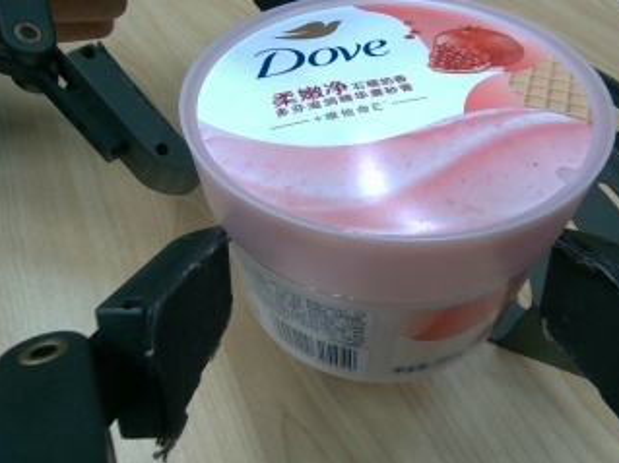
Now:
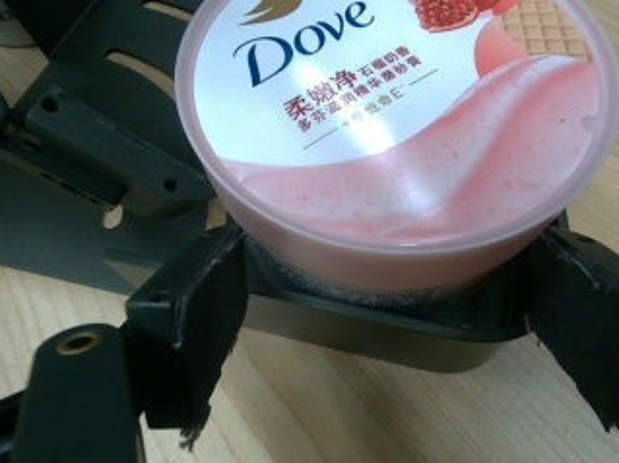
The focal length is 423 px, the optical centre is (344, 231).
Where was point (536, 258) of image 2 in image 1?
on the gripper
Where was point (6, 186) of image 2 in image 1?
hidden
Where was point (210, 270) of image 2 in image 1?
on the gripper
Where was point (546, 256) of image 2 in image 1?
on the gripper
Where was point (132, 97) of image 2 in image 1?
hidden
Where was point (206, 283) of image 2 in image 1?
on the gripper
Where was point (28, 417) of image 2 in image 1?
on the gripper
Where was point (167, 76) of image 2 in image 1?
hidden
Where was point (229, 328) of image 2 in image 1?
on the gripper
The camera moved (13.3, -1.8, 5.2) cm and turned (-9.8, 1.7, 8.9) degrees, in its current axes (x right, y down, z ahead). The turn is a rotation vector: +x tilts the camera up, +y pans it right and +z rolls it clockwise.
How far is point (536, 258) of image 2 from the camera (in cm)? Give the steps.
Match in image 1: it moves with the camera, so can't triangulate
Estimated depth ≈ 8.9 cm
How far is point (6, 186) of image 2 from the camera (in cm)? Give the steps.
Match in image 1: hidden, so can't triangulate
Estimated depth ≈ 16.7 cm
